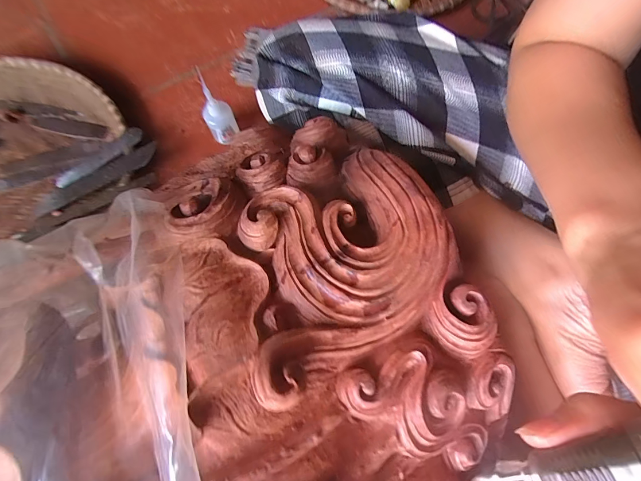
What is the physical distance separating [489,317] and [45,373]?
0.809 feet

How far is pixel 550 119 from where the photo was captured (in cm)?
22.1

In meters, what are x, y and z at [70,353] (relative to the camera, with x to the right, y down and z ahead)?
(-0.124, 0.056, 0.175)

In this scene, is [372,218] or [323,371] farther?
[372,218]

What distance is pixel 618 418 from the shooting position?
13.0 centimetres

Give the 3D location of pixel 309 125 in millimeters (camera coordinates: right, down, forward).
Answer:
(-9, -93, 284)

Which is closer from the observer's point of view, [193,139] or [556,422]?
[556,422]

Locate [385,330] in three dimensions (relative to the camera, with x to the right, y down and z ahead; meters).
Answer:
(0.040, 0.055, 0.214)

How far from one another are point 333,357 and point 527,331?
0.873ft

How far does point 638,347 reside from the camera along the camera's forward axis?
0.346 feet

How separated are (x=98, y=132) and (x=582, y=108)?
21.03 inches

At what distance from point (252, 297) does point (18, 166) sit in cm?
45.0

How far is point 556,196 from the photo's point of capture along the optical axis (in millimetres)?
184

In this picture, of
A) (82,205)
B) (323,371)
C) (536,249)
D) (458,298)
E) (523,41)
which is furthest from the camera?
(82,205)

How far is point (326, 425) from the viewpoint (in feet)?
0.635

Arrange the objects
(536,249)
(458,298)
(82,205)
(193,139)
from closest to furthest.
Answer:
(458,298), (536,249), (82,205), (193,139)

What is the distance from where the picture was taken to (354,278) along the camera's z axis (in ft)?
0.691

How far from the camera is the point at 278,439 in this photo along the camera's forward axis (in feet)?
0.634

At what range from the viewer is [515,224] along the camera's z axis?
352mm

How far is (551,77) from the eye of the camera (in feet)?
0.787

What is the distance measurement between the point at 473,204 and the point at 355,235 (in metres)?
0.174

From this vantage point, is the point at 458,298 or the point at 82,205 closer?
the point at 458,298

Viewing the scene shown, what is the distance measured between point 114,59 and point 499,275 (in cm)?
56.9
